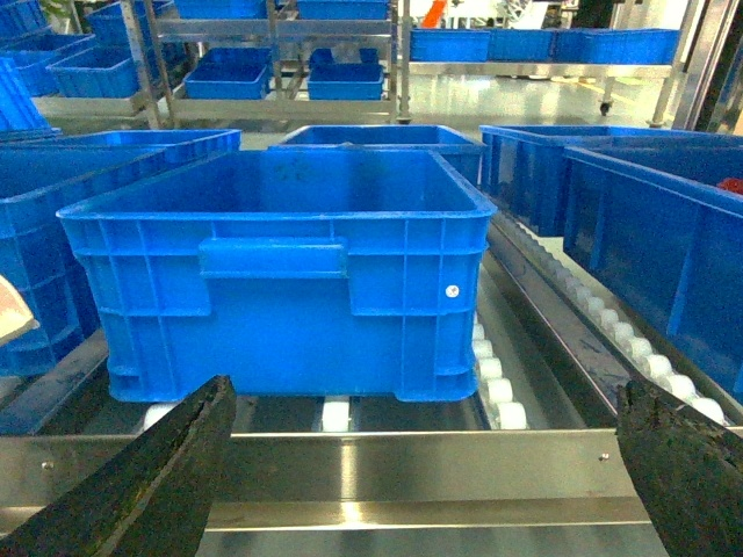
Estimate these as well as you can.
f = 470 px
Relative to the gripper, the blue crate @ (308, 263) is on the left.
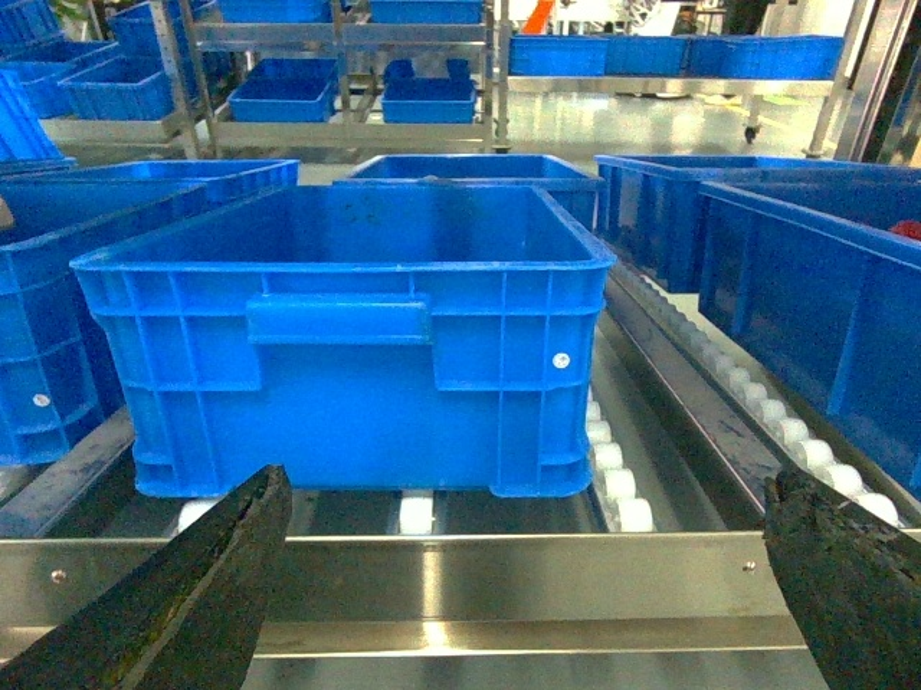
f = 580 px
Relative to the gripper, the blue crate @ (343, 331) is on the left.
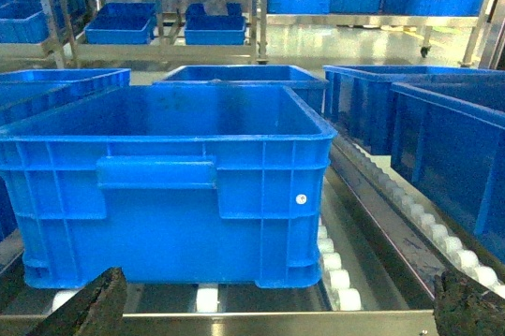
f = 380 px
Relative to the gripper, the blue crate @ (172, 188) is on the left.
